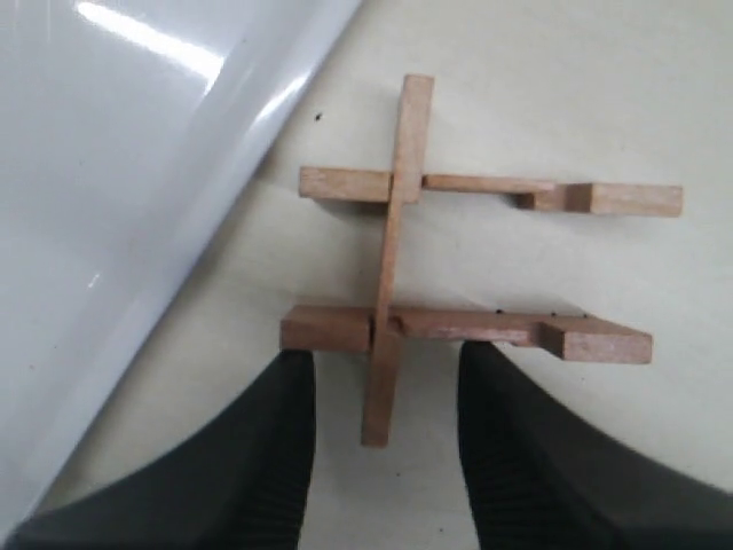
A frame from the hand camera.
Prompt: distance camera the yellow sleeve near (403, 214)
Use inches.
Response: This image doesn't seem to have a yellow sleeve in it.

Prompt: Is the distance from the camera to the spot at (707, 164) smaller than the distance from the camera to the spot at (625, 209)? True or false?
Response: False.

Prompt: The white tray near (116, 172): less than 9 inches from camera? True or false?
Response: True.

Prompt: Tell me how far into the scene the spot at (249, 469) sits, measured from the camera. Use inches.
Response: Around 2.7 inches.

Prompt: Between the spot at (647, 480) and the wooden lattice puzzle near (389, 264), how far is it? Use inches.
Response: The distance is about 2.4 inches.

